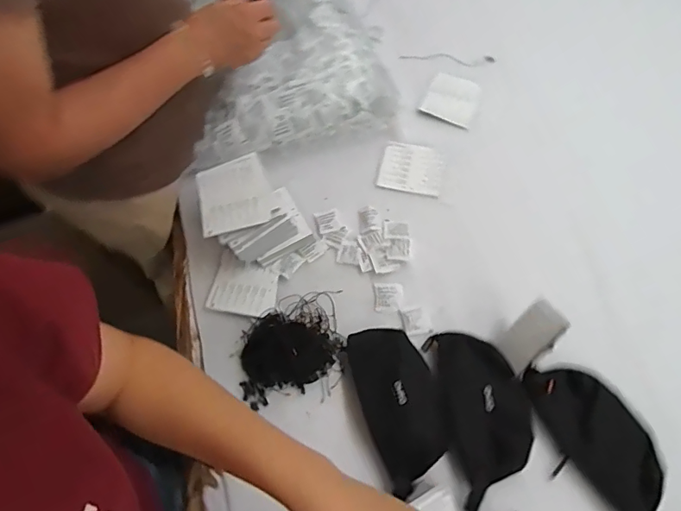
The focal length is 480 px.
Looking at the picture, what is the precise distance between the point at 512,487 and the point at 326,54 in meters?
0.67

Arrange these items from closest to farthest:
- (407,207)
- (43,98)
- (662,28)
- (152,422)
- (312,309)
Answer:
(152,422) < (43,98) < (312,309) < (407,207) < (662,28)

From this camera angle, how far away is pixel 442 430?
0.60 metres

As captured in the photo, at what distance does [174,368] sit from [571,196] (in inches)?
27.75

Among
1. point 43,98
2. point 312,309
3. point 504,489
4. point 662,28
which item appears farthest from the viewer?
point 662,28

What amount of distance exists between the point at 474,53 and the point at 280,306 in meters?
0.58

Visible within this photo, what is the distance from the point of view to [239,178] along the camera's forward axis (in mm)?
678

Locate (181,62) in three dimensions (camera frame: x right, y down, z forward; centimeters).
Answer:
(-18.9, -22.9, 57.0)

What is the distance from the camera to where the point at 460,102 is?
84.6 centimetres

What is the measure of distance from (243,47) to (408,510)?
554 mm

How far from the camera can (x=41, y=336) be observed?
9.44 inches

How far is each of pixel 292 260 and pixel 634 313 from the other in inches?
21.91

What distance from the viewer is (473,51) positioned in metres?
0.88

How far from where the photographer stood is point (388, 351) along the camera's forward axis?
627mm

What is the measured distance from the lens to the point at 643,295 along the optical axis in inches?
30.55

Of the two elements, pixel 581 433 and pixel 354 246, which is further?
pixel 354 246

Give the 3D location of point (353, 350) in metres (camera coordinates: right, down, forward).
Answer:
(0.018, 0.129, 0.652)

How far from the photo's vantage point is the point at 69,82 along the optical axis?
1.751 feet

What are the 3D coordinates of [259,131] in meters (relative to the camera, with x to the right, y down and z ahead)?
(-0.128, -0.195, 0.756)

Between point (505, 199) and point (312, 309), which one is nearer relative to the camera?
point (312, 309)

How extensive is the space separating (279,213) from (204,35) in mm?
237

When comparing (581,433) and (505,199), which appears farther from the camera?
(505,199)

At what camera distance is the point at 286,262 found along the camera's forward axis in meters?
0.71
